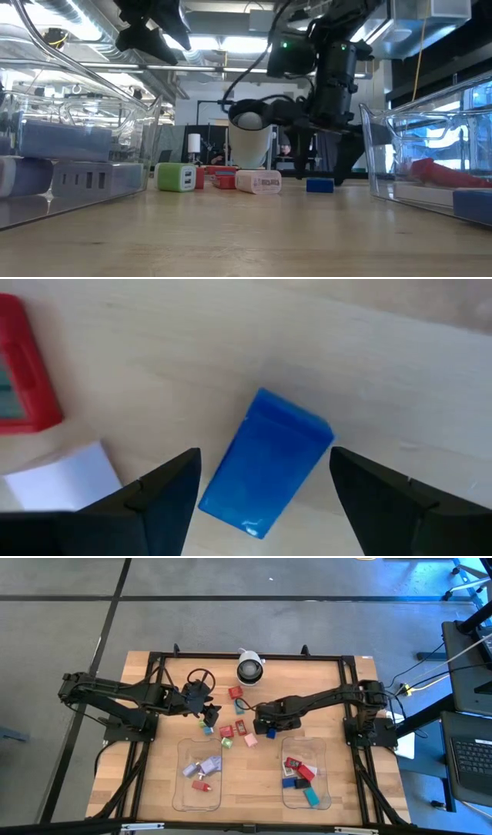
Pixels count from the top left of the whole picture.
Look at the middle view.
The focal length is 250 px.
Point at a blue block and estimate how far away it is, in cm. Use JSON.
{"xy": [266, 460], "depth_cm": 10.5}
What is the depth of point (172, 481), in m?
0.07
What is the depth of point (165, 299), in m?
0.10
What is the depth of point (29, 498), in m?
0.12
